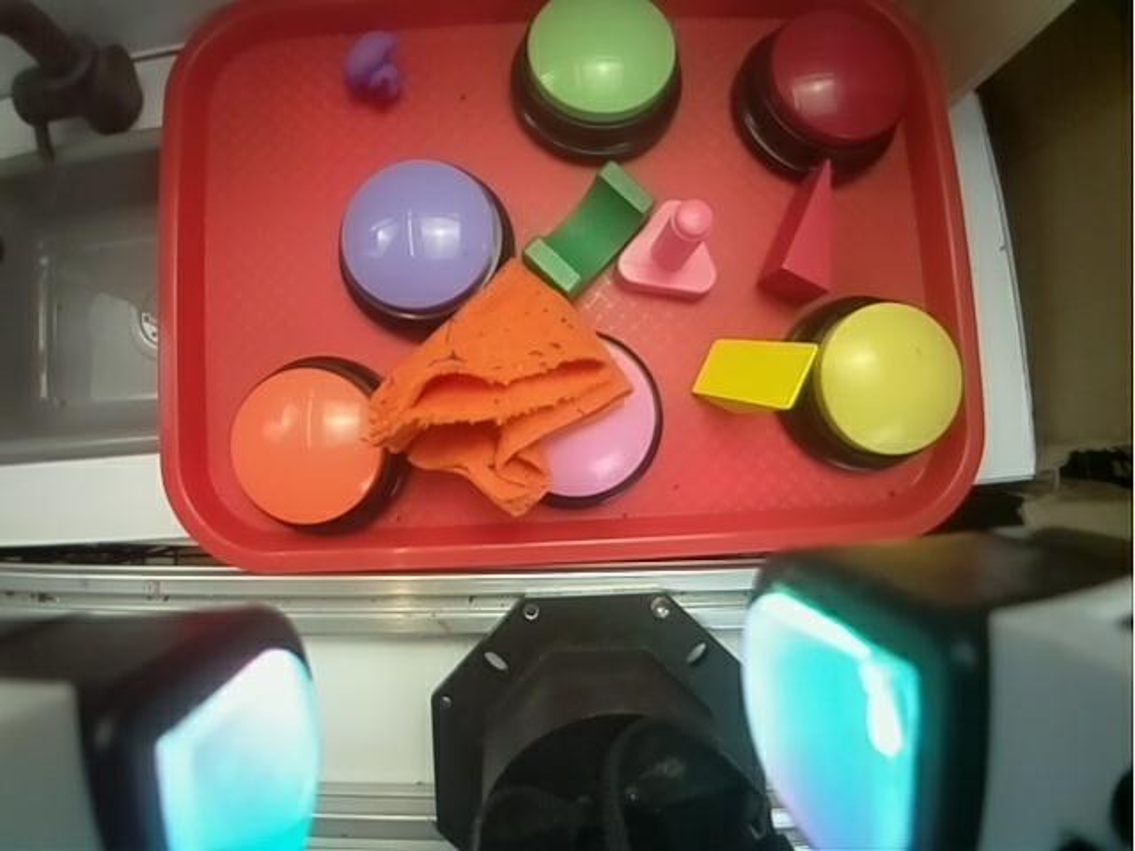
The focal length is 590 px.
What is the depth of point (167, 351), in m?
0.284
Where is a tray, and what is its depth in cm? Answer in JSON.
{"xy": [195, 355], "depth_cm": 29.2}
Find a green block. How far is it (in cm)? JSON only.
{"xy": [591, 231], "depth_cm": 28.3}
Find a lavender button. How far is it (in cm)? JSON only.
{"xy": [422, 234], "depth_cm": 26.6}
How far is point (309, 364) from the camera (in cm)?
28.3
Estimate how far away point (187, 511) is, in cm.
28.1
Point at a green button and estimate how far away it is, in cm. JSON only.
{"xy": [603, 62], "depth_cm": 26.9}
